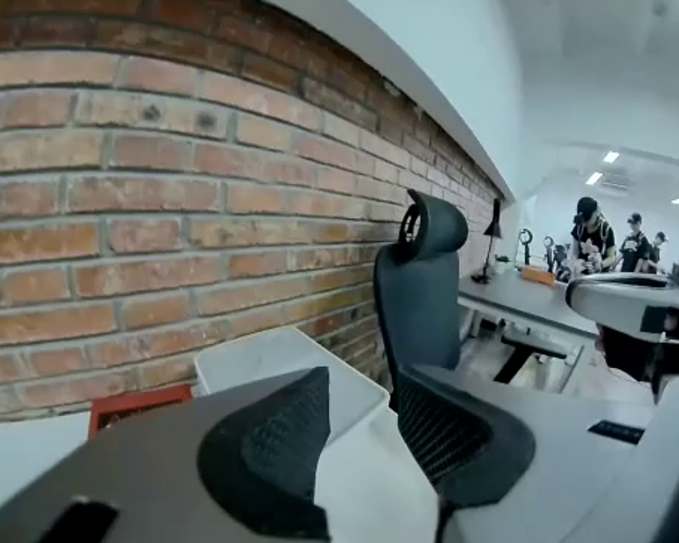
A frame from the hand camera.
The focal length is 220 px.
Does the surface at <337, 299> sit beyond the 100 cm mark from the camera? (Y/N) N
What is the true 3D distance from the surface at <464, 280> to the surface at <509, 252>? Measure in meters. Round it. 1.23 m
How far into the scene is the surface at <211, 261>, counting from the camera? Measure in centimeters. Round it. 35 cm
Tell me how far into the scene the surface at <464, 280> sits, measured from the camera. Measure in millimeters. 1181 mm
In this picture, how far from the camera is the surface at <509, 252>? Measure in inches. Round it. 74 in
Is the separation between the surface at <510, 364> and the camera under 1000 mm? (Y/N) Y
